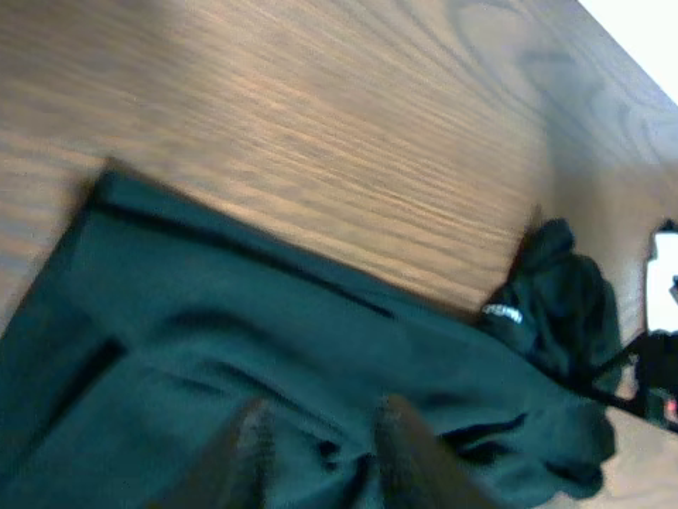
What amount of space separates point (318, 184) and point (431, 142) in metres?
0.114

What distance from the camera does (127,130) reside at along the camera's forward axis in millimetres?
214

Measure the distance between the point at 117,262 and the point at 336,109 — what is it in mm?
163

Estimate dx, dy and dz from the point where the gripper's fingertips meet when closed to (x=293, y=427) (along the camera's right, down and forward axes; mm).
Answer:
(-23, 69, 176)

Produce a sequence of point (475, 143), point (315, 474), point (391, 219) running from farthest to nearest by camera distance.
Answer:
point (475, 143), point (391, 219), point (315, 474)

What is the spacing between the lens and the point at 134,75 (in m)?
0.215

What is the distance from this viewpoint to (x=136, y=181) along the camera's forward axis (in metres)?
0.215

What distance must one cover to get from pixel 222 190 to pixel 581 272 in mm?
343

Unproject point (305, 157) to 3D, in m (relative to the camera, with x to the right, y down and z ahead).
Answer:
(-0.020, -0.059, 0.279)

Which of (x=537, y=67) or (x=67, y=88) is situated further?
(x=537, y=67)

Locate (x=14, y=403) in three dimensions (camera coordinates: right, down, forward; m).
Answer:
(-0.138, 0.063, 0.188)

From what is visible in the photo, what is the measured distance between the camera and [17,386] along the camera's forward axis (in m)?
0.189

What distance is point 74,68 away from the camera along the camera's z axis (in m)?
0.198

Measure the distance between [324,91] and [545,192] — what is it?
28.3 centimetres

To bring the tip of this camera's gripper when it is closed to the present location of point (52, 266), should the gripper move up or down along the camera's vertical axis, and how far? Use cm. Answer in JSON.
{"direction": "up", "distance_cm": 2.9}

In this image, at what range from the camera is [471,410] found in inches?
14.15

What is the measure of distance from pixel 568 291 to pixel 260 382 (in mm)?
308

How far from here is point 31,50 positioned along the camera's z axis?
188 millimetres

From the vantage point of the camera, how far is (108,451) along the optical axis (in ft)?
0.686

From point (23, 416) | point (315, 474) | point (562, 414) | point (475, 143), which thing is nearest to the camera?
point (23, 416)

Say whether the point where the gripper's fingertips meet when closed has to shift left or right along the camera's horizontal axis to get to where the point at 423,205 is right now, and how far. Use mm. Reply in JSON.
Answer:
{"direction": "right", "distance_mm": 67}

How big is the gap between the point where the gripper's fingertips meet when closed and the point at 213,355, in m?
0.150

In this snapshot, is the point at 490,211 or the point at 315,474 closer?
the point at 315,474

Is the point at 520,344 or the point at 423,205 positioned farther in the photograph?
the point at 520,344

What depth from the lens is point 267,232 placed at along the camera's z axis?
0.265m

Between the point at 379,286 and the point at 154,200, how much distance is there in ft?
0.521

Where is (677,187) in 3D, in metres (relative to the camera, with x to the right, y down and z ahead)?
(0.522, -0.104, 0.719)
